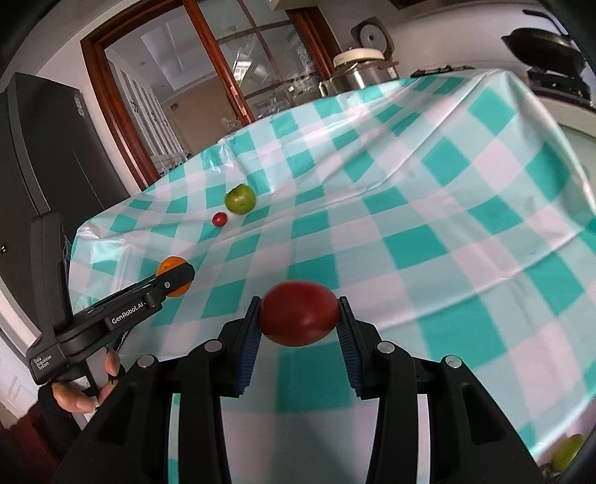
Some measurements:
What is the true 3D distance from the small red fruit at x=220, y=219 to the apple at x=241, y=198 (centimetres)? ~7 cm
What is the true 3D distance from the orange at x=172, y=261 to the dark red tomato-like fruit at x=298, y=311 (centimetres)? ~16 cm
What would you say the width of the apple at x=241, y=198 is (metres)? ~0.06 m
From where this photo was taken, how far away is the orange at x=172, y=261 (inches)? ~8 in
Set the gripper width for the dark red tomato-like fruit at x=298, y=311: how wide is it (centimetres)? ~4 cm
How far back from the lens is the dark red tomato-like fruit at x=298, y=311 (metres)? ~0.10 m
